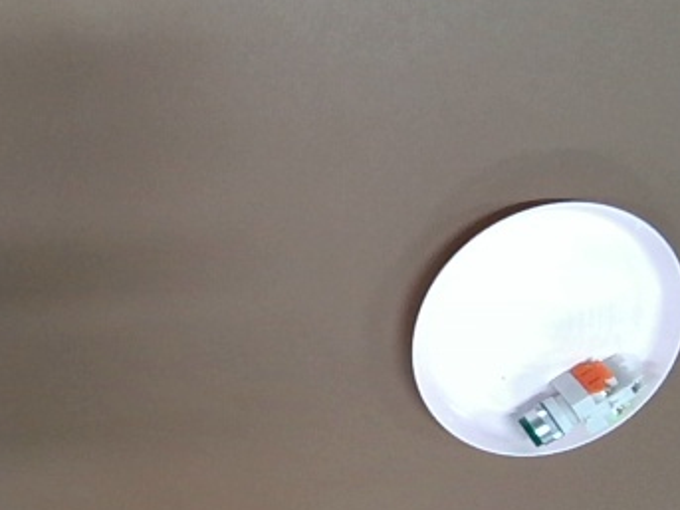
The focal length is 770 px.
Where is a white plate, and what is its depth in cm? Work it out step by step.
Position in the image: (567, 282)
Edge pixels: (431, 408), (670, 248)
Apparent size = √((670 - 431)² + (408 - 248)²) = 288 px
Physical size ≈ 18.6 cm
Distance from the camera = focal length × physical size / apparent size = 770 × 18.6 / 288 = 49.7 cm
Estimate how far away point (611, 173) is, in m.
0.487
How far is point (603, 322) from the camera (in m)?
0.527
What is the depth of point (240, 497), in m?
0.584
